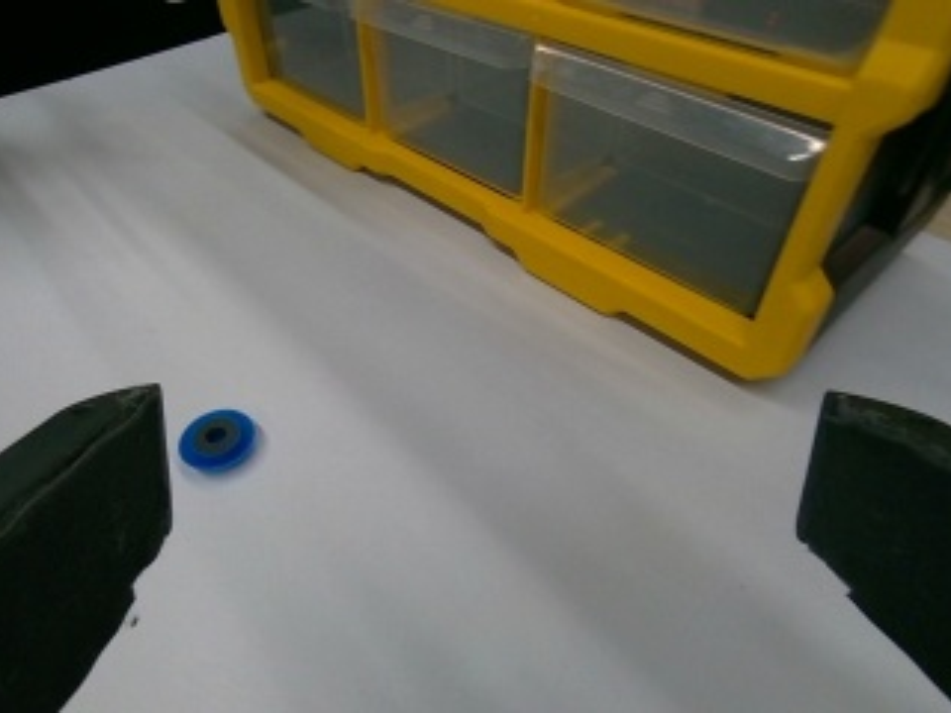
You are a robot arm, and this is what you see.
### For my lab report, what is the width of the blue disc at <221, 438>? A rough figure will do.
The blue disc at <221, 438>: about 0.03 metres.

